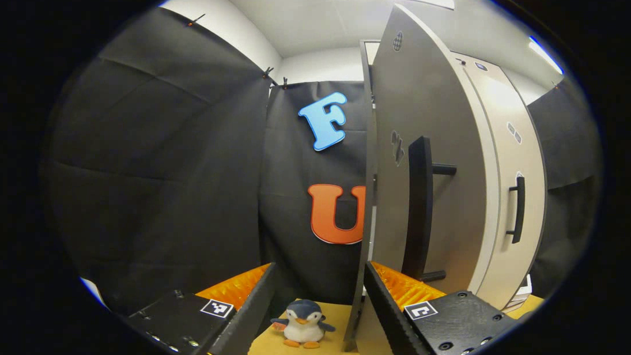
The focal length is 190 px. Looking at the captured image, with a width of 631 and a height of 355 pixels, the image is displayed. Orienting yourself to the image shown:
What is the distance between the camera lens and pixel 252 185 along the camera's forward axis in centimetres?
89.4

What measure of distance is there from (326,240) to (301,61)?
1987 mm

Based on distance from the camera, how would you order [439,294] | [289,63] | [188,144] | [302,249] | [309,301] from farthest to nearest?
[289,63]
[302,249]
[188,144]
[309,301]
[439,294]

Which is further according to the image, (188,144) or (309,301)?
(188,144)

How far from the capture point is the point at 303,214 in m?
0.86

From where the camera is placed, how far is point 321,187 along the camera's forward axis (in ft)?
2.84

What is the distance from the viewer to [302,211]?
0.86 meters

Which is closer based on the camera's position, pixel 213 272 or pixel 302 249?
pixel 213 272

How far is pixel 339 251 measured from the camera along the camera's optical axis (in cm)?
78.5

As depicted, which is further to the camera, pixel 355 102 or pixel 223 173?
pixel 355 102

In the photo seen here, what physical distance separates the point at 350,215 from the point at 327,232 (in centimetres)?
13.9

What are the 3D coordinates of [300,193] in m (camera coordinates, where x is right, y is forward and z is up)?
(-0.073, 0.888, -0.087)

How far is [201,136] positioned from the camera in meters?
0.64

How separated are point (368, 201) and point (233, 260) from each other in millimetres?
714

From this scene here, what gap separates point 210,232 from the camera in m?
0.64

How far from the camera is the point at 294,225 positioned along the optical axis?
0.86 m

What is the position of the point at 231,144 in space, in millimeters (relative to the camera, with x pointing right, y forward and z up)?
(-393, 785, 177)

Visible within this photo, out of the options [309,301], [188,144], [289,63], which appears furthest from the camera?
[289,63]

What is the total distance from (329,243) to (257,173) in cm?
54.0

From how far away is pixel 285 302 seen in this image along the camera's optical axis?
0.81 metres

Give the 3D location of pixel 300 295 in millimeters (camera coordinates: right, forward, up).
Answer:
(-94, 796, -711)

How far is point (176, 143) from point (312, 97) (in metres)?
0.81

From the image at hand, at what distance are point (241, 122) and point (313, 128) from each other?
38.7cm
